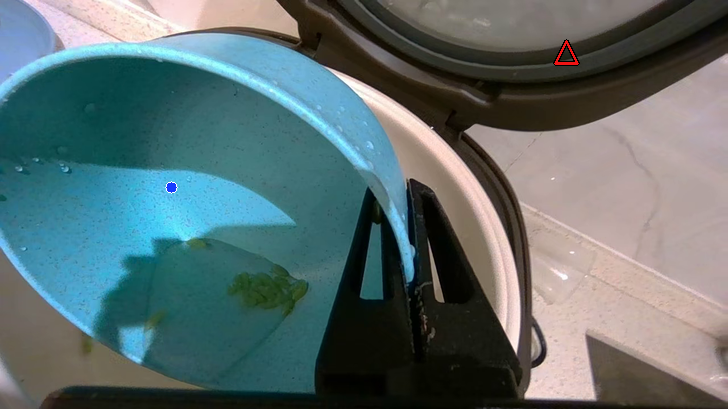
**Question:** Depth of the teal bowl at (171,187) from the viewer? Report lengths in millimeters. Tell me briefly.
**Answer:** It's 138 mm away.

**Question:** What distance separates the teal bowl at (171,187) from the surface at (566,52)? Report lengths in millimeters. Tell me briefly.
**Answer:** About 208 mm apart.

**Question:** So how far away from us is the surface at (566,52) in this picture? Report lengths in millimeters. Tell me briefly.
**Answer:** Around 198 mm.

